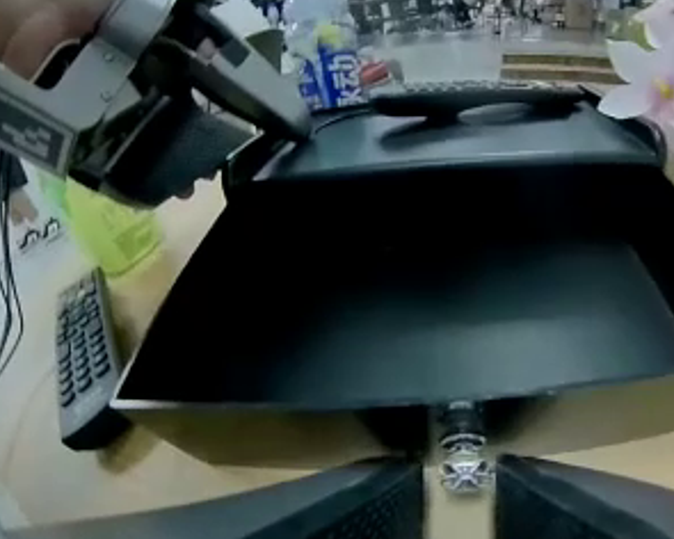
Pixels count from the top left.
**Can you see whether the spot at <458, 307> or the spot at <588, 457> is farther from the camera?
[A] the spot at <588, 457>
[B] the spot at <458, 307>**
B

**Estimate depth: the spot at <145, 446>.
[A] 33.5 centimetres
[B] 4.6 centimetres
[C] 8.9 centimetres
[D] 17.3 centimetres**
D

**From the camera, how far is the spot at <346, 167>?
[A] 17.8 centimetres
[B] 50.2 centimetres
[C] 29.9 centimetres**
A

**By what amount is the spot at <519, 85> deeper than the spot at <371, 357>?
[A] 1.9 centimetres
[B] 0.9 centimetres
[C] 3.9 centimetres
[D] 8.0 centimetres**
C

